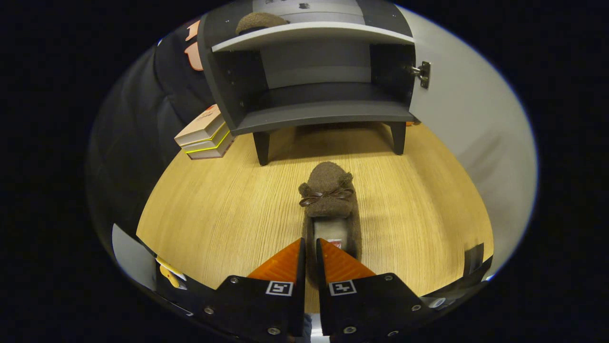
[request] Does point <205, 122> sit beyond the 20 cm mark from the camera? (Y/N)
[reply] Y
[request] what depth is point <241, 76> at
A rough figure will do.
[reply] 23 cm
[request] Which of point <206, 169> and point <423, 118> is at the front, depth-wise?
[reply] Point <423, 118>
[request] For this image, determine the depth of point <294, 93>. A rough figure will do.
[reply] 33 cm
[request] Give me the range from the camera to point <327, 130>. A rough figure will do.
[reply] 39 cm
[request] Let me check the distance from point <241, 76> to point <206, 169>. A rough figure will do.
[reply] 29 cm
